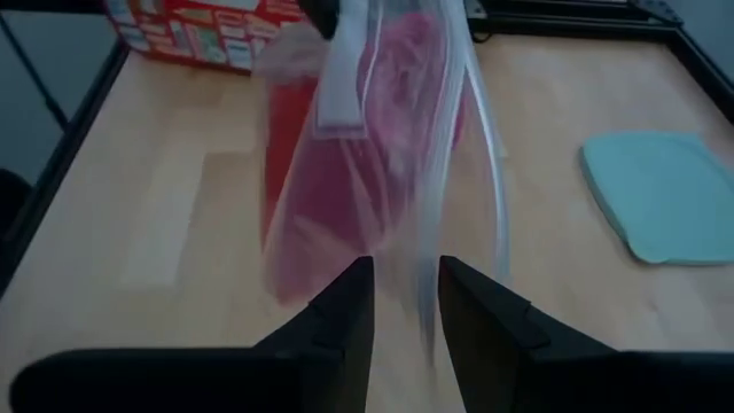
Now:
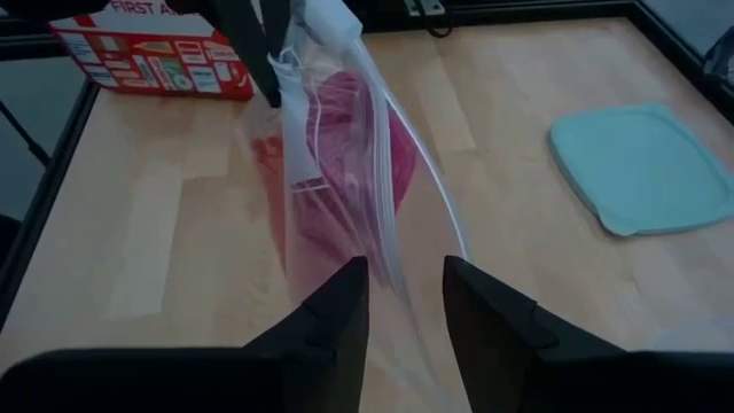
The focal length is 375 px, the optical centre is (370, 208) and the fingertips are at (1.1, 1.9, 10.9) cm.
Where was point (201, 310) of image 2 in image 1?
[213, 293]
